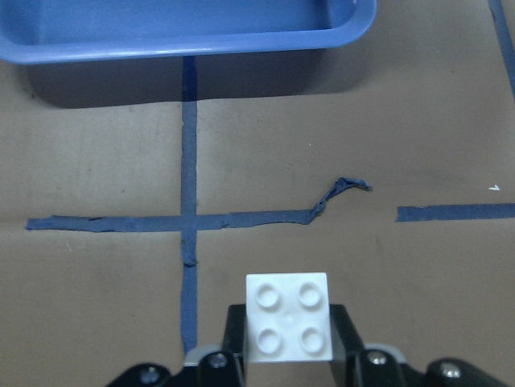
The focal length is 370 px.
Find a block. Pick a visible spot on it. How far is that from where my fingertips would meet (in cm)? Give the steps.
Where the fingertips would meet: at (286, 328), depth ≈ 16.0 cm
Block: at (288, 322), depth ≈ 14.4 cm
Ahead = object depth − fingertip depth = 14.4 − 16.0 = -1.6 cm
Right of the fingertips ≈ 0.0 cm
Down from the fingertips ≈ -0.8 cm
Straight-line distance = √(ahead² + right² + down²) = √((-1.6)² + 0.0² + (-0.8)²) = 1.8 cm
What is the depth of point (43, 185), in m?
0.24
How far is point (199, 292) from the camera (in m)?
0.23
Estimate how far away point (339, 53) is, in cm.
27.7
